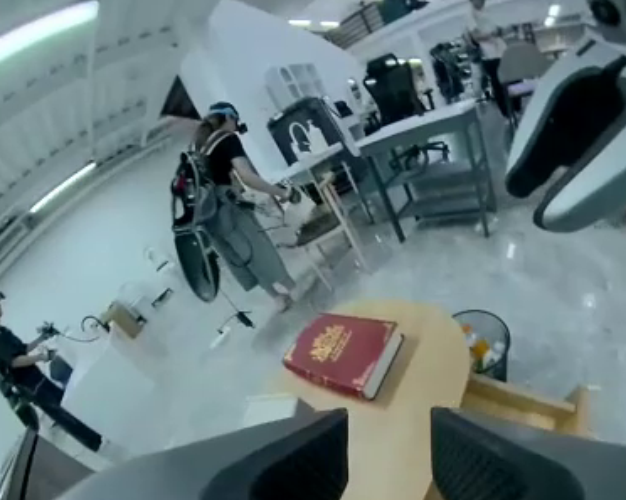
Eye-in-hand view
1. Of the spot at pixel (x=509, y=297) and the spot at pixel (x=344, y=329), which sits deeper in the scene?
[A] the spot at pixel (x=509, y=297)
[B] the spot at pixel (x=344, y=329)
A
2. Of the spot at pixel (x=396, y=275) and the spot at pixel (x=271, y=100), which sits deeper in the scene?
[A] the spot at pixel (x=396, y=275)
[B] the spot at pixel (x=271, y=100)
B
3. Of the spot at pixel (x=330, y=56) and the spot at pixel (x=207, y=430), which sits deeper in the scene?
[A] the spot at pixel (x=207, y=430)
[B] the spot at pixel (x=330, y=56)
B
